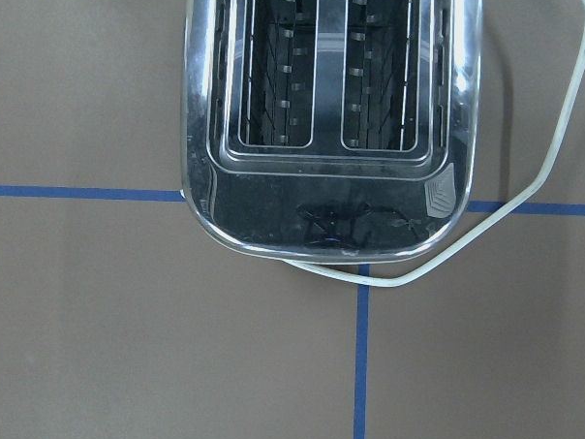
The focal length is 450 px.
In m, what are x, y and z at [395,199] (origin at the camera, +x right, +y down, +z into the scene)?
(0.051, -0.010, 0.222)

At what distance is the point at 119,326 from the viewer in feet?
1.351

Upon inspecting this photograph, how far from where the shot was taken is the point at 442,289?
1.296 ft

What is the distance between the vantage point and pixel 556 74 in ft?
1.311

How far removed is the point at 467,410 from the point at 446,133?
0.276 m

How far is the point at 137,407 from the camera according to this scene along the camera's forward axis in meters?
0.406

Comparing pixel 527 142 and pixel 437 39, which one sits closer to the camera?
pixel 437 39

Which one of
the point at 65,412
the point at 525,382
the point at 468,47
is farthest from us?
the point at 65,412

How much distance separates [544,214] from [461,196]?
219mm

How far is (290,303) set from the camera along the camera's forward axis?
403 millimetres

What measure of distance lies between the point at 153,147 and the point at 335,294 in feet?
0.706

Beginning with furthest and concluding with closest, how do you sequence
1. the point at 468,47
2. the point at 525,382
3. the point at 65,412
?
the point at 65,412 → the point at 525,382 → the point at 468,47

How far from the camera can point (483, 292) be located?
39.3cm

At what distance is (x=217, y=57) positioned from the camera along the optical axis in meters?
0.234

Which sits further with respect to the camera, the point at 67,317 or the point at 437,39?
the point at 67,317

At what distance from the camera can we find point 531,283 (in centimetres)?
39.0

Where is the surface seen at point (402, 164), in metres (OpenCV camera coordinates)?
(0.055, -0.028, 0.224)

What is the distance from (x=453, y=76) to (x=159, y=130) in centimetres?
28.3

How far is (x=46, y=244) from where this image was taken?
42.1 cm

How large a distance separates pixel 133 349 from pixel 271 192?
0.263 metres

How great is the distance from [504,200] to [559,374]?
0.517 feet

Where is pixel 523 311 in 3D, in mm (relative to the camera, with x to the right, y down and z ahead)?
(202, 80, 389)

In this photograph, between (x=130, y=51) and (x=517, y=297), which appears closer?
(x=517, y=297)
